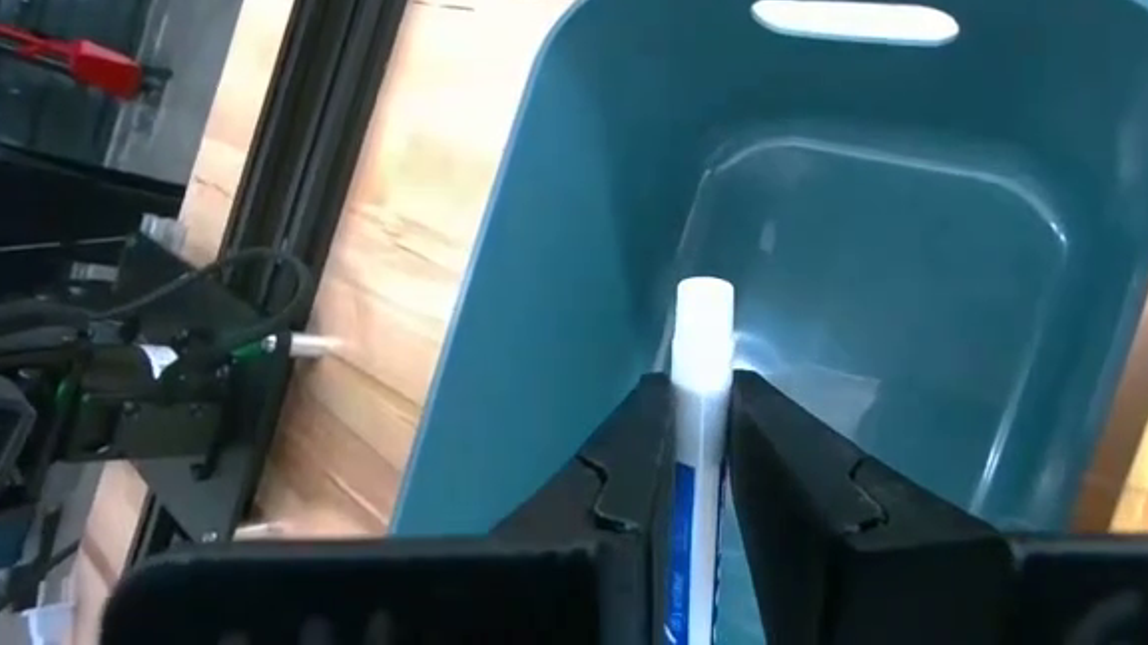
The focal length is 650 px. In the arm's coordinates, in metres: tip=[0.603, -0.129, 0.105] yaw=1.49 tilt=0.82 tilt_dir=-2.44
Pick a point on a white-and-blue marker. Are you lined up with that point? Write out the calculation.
White-and-blue marker: pixel (700, 359)
Spot straight below the gripper: (877, 405)
Error right in the image ≈ 0.008 m, after correcting for the viewing angle (in raw pixels, the point is left of the landing spot)
Error up in the image ≈ 0.006 m
Image right, in the arm's axes = (cos(yaw), sin(yaw)) = (cos(1.49), sin(1.49)) = (0.081, 0.997)
Image up, in the arm's axes = (-sin(yaw), cos(yaw)) = (-0.997, 0.081)
Move = error right × image right + error up × image up = 0.008 × (0.081, 0.997) + 0.006 × (-0.997, 0.081) = (-0.005, 0.008) m
Target = tip + move = (0.603, -0.129) + (-0.005, 0.008) = (0.598, -0.121) m
Distance to move = √((-0.005)² + 0.008²) = 0.009 m
Lined up (within 0.02 m)? 0.009 < 0.02, so yes
